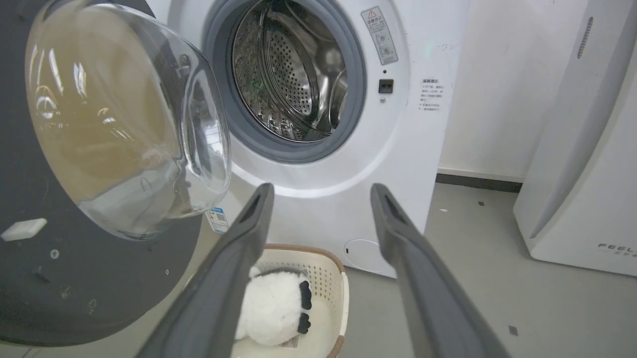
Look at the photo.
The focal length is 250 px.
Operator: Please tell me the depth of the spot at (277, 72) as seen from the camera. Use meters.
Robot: 0.84 meters
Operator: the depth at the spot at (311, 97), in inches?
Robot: 33 inches
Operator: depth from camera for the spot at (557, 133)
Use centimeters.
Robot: 56 centimeters
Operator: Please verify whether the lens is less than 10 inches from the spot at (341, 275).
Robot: no
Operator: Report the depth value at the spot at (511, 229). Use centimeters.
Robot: 73 centimeters
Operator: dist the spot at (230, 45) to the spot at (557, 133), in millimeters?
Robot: 769 millimeters
